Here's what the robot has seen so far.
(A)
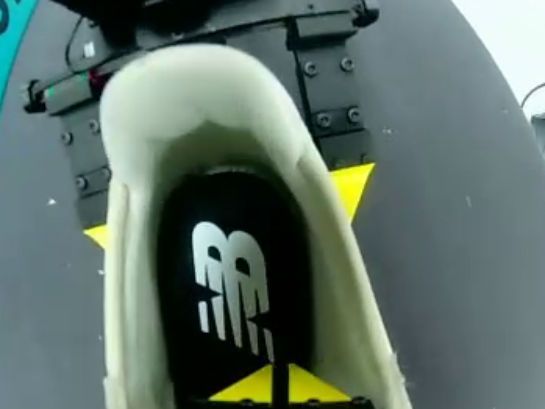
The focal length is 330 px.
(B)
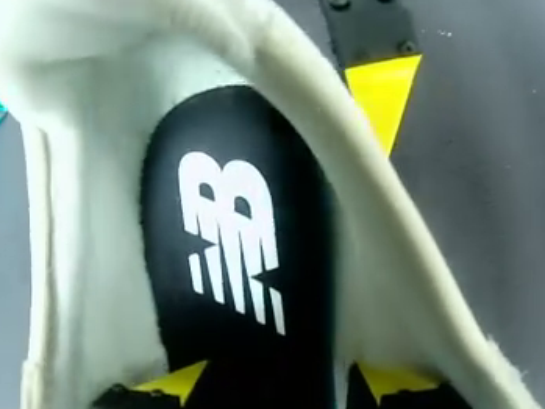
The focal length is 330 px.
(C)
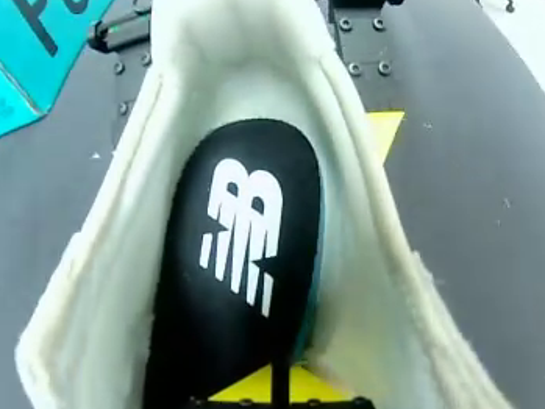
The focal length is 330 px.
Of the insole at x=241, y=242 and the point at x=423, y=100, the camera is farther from the point at x=423, y=100.
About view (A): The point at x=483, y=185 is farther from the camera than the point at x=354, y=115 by 6.3 cm.
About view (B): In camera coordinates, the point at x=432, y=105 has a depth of 12.3 cm.
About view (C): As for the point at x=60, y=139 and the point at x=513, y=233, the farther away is the point at x=60, y=139.
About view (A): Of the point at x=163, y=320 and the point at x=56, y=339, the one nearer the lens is the point at x=163, y=320.
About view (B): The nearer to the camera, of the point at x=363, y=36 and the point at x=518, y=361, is the point at x=363, y=36.
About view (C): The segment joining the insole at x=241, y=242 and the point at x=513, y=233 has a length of 15.0 cm.
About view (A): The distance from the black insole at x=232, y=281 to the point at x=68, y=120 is 9.5 cm.
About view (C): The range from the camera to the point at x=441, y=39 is 22.4 cm.
